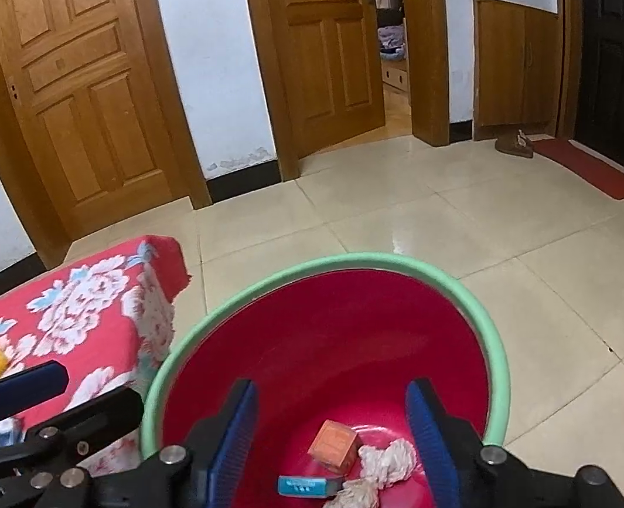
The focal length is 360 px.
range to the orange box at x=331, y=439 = 37.4 cm
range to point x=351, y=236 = 128.8 cm
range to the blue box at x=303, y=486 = 31.0 cm
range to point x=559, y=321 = 81.9 cm
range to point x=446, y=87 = 172.2 cm
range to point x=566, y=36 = 152.7 cm
